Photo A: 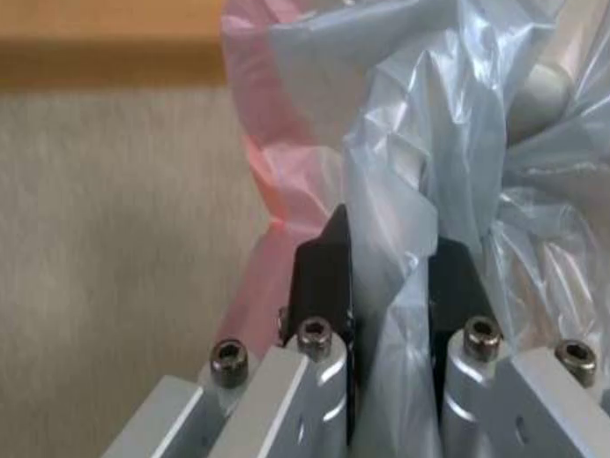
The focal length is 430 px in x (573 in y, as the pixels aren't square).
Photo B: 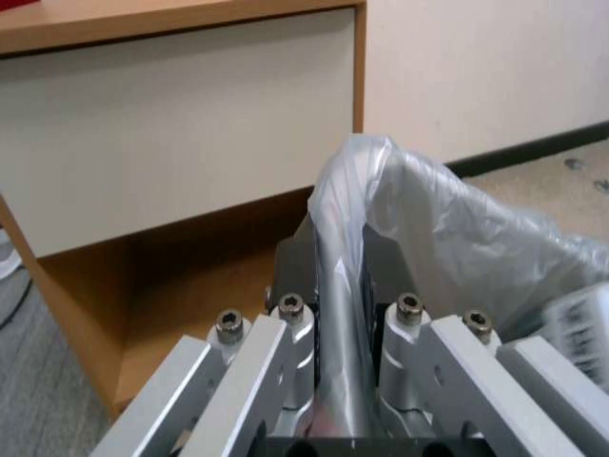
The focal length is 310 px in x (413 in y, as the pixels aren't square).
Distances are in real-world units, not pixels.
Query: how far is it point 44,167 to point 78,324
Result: About 169 mm
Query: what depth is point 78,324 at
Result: About 388 mm
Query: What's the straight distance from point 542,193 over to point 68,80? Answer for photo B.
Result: About 1084 mm
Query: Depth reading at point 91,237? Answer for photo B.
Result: About 333 mm
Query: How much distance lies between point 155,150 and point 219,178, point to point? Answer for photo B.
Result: About 67 mm
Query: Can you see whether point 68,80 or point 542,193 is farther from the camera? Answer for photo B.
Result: Point 542,193
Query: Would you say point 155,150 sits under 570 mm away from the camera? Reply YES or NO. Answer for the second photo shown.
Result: YES
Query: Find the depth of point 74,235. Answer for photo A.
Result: About 386 mm
